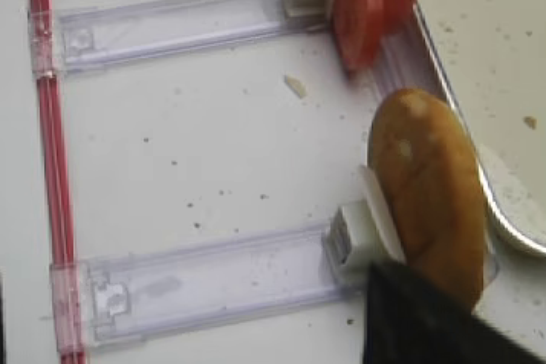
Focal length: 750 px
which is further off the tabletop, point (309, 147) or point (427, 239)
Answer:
Point (427, 239).
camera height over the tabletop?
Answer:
About 322 mm.
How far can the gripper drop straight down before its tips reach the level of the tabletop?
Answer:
About 202 mm.
